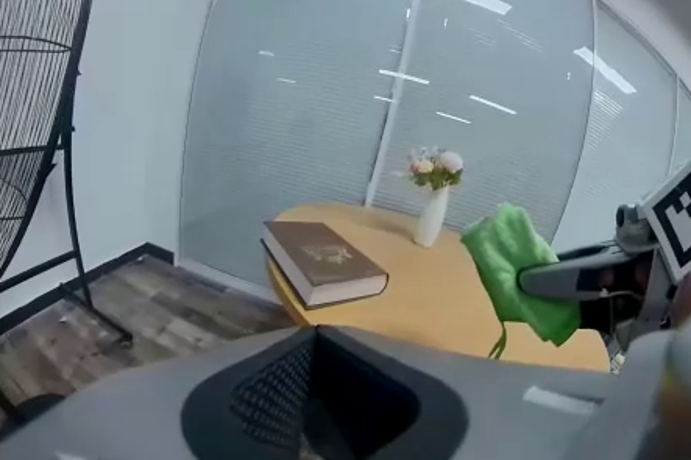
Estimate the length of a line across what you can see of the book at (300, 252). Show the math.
Real size ≈ 22.3 cm
Edge pixels: (264, 225), (358, 298)
Apparent size = √((358 − 264)² + (298 − 225)²) = 119 px
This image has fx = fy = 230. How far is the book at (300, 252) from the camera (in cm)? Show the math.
Distance = focal length × real size ÷ apparent size = 230 × 22.3 ÷ 119 = 43.1 cm
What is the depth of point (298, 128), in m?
1.137
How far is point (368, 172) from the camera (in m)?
1.126
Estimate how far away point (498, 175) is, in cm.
100.5
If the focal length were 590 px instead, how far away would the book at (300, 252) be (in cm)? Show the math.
Distance = focal length × real size ÷ apparent size = 590 × 22.3 ÷ 119 = 110.6 cm
